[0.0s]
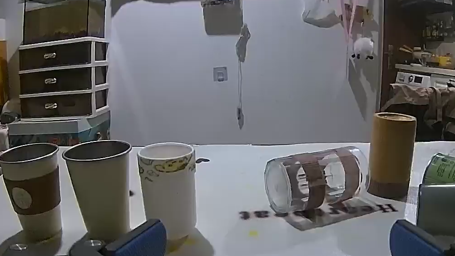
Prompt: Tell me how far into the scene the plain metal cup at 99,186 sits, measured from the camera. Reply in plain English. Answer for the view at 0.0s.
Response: The distance between the camera and the plain metal cup at 99,186 comes out to 0.317 metres.

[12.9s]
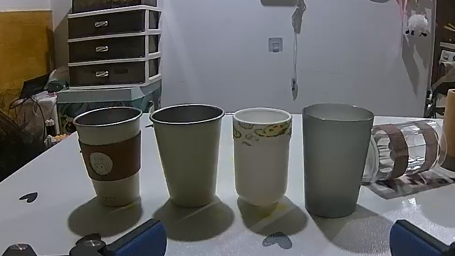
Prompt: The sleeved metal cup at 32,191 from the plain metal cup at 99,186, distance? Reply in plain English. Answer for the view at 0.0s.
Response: The straight-line distance between the sleeved metal cup at 32,191 and the plain metal cup at 99,186 is 0.085 metres.

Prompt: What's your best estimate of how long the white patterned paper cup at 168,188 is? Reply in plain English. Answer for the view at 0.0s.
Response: Physically, the white patterned paper cup at 168,188 is about 0.113 metres in length.

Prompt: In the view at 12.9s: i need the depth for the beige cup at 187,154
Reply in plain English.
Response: The z-distance from the camera to the beige cup at 187,154 is 0.338 metres.

